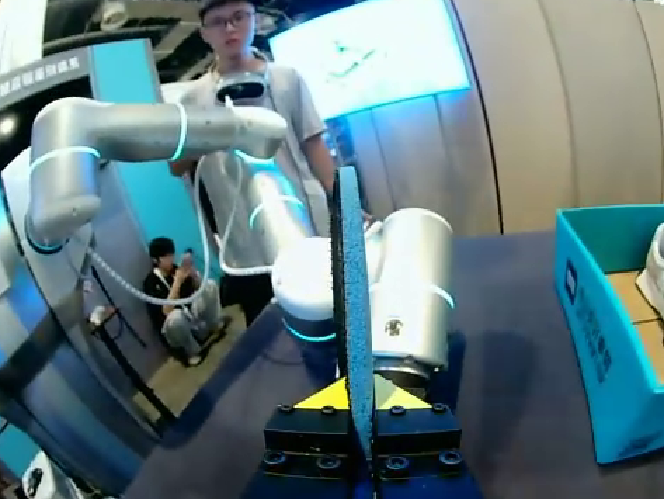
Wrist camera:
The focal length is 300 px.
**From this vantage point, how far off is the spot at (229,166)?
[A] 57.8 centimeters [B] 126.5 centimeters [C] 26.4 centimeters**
[A]

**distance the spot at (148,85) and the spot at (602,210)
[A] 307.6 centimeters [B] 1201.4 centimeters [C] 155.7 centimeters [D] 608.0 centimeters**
[A]

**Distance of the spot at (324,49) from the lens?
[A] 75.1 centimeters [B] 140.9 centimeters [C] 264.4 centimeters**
[B]

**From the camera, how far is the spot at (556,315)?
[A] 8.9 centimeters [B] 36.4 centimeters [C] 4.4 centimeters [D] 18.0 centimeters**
[B]

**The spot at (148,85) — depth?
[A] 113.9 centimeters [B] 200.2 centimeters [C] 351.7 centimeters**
[B]

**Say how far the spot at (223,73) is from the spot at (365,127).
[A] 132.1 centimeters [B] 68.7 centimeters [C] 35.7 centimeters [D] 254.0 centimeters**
[A]

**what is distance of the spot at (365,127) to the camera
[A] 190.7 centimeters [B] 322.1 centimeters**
[A]

